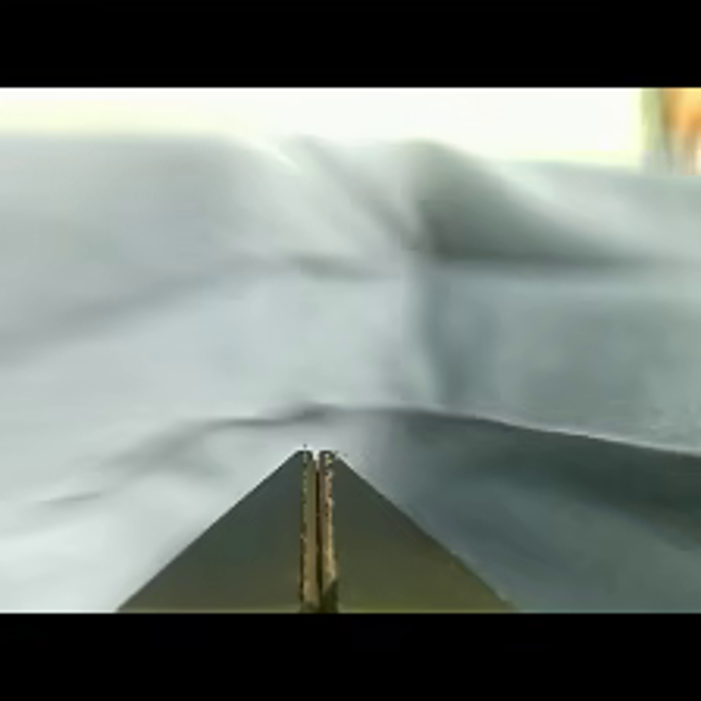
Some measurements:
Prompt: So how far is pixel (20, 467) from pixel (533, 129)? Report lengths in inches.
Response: approx. 8.8 in

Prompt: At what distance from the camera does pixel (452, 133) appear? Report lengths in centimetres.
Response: approx. 26.1 cm

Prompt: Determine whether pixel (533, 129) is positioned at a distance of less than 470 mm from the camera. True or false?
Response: true

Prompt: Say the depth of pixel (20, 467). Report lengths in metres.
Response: approx. 0.190 m

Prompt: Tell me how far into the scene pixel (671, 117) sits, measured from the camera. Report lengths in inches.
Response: approx. 14.6 in

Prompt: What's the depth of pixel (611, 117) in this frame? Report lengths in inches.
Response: approx. 13.2 in

